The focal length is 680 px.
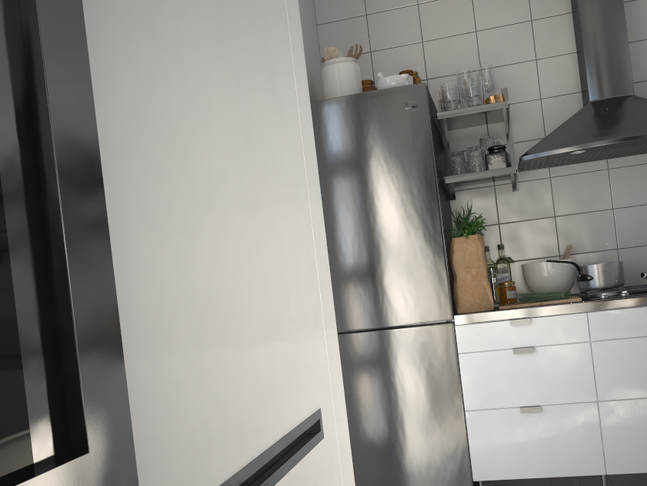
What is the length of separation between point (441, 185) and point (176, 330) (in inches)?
98.0

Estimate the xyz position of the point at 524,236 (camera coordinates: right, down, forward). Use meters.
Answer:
(0.99, -0.03, 3.34)

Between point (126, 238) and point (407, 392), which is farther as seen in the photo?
point (407, 392)

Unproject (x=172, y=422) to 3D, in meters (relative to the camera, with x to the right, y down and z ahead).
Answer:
(-0.13, 0.15, 0.58)

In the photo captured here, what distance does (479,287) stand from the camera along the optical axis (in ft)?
9.26

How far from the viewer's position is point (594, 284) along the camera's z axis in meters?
2.92

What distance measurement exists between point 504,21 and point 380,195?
48.8 inches

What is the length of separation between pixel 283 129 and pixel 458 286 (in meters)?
1.97

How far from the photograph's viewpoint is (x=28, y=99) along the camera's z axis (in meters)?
0.46

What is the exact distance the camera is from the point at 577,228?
3274 mm

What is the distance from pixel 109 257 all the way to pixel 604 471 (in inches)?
102

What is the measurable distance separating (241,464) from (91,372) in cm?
29

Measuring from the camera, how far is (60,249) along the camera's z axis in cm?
45

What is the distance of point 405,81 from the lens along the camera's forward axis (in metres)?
2.96

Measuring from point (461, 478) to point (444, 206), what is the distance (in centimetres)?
116

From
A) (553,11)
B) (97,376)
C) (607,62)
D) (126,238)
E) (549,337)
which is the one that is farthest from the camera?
(553,11)

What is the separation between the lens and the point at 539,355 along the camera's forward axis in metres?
2.68

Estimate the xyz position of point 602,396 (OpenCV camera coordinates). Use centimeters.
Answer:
(109, 60, 261)

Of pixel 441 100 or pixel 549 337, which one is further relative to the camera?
pixel 441 100

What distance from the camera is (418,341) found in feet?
9.13

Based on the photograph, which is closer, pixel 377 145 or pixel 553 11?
pixel 377 145

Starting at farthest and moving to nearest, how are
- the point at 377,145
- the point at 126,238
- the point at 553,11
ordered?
the point at 553,11, the point at 377,145, the point at 126,238

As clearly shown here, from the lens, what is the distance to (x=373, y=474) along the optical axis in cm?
281
